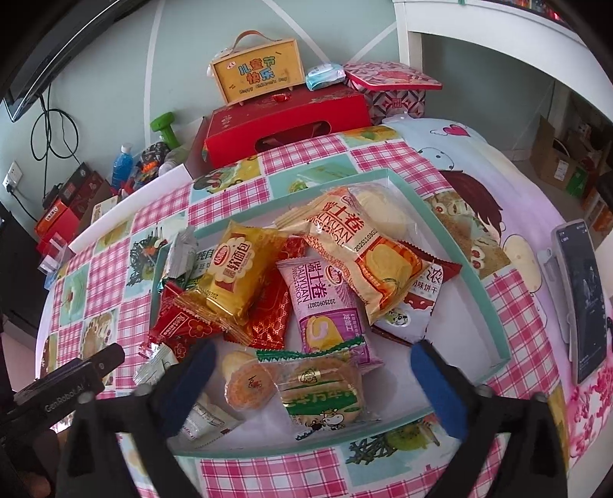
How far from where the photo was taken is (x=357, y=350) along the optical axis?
0.406 ft

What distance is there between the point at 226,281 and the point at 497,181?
0.345 m

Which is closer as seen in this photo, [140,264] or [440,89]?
[140,264]

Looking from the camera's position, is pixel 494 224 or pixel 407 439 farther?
pixel 494 224

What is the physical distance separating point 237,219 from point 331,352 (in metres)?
0.186

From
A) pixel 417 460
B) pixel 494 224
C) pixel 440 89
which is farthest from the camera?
pixel 440 89

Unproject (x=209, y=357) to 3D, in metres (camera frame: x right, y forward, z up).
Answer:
(-0.045, 0.093, -0.048)

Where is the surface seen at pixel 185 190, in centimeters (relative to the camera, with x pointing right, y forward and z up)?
(-20.1, 34.9, 10.1)

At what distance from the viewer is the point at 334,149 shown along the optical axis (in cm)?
32.6

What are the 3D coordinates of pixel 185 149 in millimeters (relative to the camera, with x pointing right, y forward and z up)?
(-291, 486, 248)

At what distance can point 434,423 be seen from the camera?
0.118m

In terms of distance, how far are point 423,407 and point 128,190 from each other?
0.721 meters

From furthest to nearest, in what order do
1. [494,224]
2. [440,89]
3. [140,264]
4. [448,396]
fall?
[440,89]
[140,264]
[494,224]
[448,396]

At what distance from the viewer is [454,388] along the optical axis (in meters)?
0.060

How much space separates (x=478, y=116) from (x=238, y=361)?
3.789 feet

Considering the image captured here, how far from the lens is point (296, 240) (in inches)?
9.01

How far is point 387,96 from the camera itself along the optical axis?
1.477 ft

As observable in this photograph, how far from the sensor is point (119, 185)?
521 millimetres

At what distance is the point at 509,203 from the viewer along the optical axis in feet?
0.690

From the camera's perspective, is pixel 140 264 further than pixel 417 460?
Yes

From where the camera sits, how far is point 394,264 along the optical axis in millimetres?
137

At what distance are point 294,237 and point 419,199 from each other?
13.0cm

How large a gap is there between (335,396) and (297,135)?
1.443 ft
